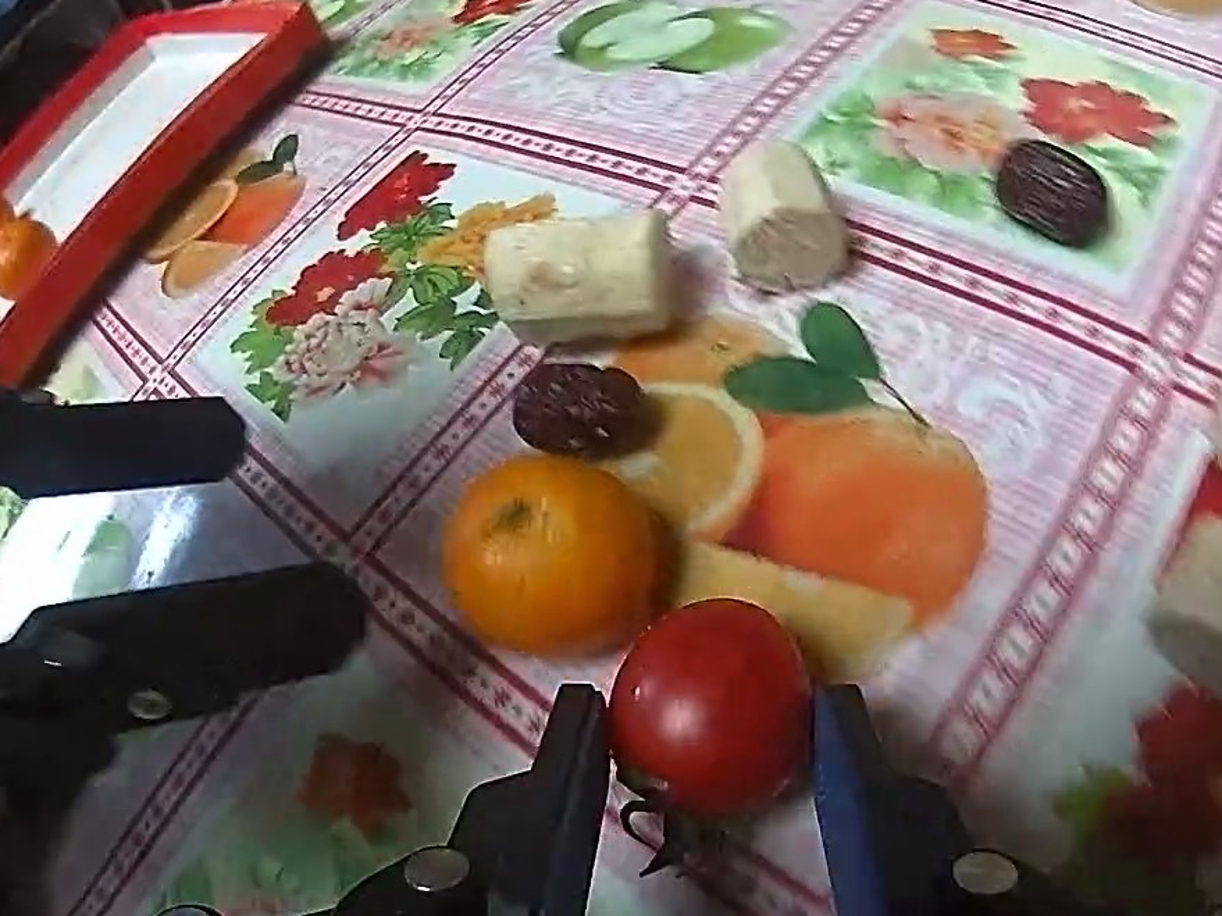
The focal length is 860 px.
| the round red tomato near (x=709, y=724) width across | 2.8 centimetres |
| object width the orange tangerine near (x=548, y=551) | 3.8 centimetres |
